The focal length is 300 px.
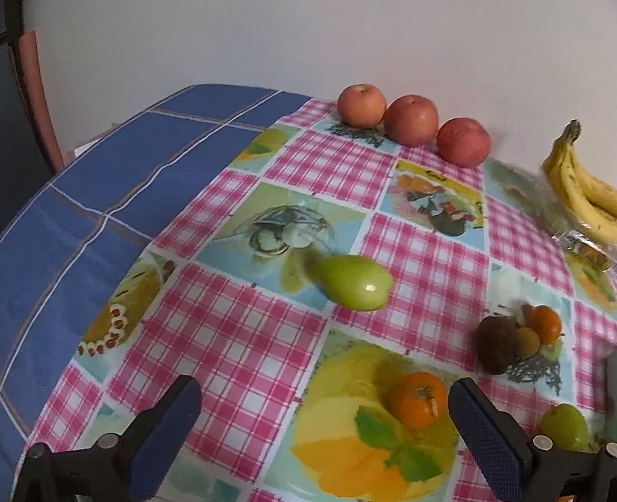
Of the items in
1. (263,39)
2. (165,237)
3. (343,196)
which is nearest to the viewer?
(165,237)

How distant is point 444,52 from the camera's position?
0.33 m

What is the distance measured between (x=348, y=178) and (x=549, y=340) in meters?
0.25

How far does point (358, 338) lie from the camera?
192 mm

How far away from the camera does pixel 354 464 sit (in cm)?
13.8

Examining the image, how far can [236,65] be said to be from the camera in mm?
470

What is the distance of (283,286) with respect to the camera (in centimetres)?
21.5

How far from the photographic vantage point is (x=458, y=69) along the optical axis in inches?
13.30

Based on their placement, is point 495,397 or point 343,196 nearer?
point 495,397

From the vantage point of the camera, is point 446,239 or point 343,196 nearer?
point 446,239

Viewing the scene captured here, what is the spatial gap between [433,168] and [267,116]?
24.2cm

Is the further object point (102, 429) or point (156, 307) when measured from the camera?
point (156, 307)

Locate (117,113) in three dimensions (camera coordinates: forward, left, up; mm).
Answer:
(629, 519, 395)

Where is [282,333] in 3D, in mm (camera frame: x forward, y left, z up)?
(191, 18, -54)

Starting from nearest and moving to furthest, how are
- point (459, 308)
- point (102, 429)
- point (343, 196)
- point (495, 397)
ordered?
point (102, 429) < point (495, 397) < point (459, 308) < point (343, 196)

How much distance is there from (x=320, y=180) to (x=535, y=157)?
0.37 m

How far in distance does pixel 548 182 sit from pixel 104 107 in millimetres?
1003

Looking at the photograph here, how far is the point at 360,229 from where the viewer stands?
0.26 metres

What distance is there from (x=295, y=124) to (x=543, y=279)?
351 millimetres

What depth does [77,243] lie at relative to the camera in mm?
233

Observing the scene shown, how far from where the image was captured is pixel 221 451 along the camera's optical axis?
13.8 centimetres

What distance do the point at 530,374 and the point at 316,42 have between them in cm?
52.0

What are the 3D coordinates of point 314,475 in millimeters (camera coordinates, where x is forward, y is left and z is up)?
(133, -2, -125)
